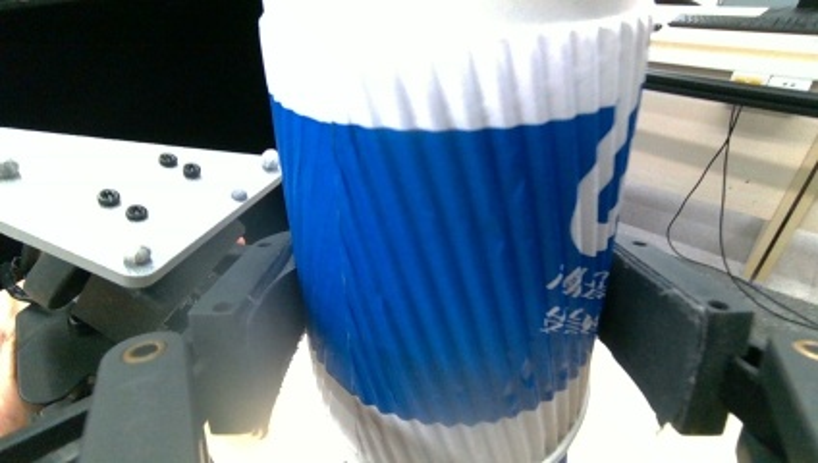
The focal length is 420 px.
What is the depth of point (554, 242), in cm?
6.1
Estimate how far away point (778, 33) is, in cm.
122.5
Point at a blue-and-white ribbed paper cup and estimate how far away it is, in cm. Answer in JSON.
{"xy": [456, 103], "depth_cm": 5.1}
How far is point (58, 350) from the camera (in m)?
0.118
